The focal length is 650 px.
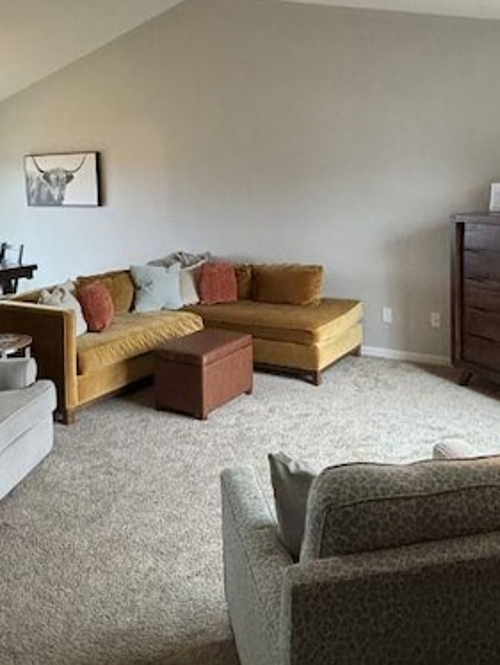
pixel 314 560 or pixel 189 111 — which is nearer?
pixel 314 560

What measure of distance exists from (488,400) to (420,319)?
1053mm

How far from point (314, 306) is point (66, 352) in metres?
2.06

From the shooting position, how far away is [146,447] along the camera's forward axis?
12.7 feet

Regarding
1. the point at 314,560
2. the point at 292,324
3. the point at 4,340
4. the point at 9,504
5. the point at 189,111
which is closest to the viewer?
the point at 314,560

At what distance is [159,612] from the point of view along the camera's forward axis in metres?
2.47

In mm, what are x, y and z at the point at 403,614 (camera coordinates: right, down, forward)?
(282, 498, 1295)

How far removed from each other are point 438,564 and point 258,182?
4866 mm

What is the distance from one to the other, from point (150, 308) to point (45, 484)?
213 cm

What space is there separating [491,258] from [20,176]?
5.41 meters

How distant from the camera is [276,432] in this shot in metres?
4.06

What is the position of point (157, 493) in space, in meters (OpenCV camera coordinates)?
(-0.44, 0.74, 3.34)

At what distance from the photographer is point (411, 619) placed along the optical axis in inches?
51.2

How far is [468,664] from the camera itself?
52.8 inches

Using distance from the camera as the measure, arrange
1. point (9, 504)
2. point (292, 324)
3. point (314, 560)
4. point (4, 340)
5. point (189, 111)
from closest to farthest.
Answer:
point (314, 560)
point (9, 504)
point (4, 340)
point (292, 324)
point (189, 111)

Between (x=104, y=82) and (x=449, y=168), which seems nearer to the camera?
(x=449, y=168)

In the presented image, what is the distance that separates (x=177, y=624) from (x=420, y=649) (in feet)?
4.22

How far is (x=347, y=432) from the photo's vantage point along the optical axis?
13.2 feet

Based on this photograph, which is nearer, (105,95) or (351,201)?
(351,201)

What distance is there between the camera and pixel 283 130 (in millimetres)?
5568

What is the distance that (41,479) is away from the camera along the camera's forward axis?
3496 mm

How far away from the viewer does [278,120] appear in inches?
219

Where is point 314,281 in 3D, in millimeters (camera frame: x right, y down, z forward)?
(535, -461, 5414)
